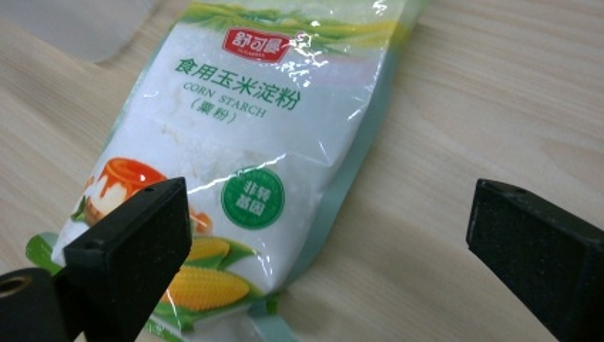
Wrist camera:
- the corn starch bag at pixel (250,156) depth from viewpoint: 0.133 metres.
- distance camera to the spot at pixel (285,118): 0.142 metres.
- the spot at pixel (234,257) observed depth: 0.121 metres.
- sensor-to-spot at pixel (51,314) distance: 0.051 metres.
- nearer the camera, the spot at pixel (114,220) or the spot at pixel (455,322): The spot at pixel (114,220).
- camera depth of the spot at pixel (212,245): 0.119 metres.
